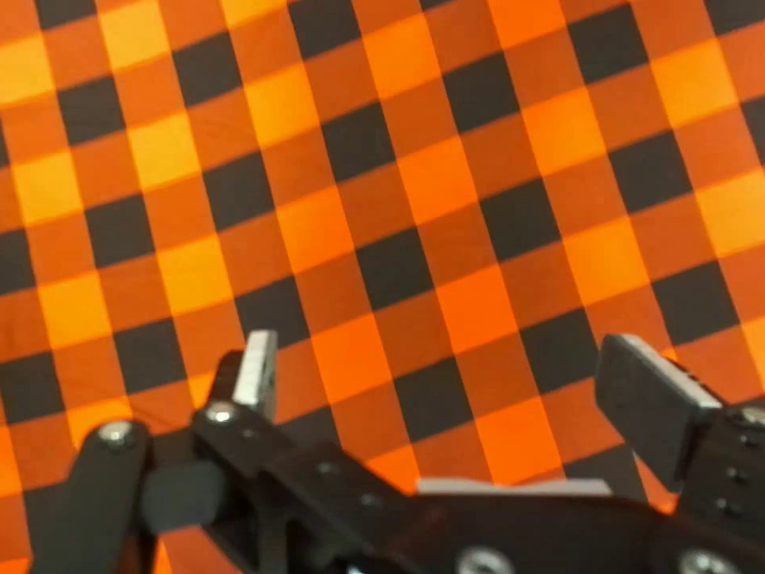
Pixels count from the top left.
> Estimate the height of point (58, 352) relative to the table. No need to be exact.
0mm
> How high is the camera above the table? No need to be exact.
359mm
